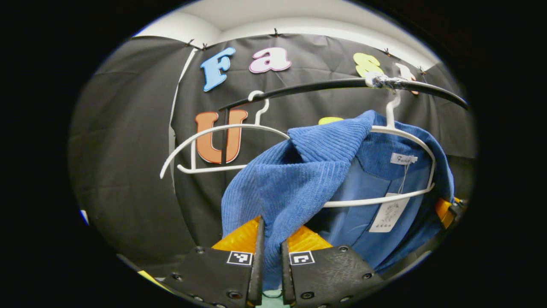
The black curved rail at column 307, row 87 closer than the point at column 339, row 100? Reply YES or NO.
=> YES.
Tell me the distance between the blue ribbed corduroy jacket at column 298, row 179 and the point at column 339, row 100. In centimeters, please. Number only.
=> 54.8
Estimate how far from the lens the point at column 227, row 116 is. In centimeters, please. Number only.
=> 36.6
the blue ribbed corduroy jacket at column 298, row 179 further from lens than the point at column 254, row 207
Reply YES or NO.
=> NO.
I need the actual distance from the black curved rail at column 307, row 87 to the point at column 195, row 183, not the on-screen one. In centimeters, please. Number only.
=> 72.6
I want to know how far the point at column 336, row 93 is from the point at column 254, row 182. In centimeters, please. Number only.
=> 57.1
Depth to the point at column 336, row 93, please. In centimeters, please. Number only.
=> 48.6
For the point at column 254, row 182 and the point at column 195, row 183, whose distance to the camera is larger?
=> point at column 195, row 183
